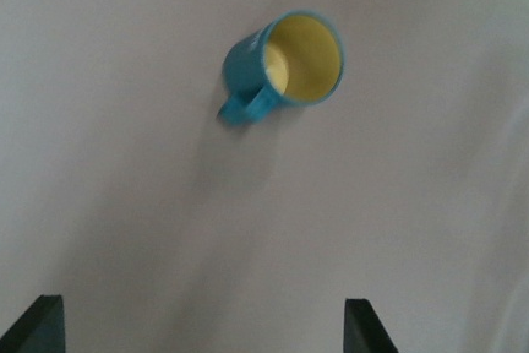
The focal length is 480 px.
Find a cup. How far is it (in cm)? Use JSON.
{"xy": [287, 64], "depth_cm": 50.8}
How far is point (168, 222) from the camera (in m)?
0.452
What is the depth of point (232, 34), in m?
0.490
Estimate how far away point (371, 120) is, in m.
0.556
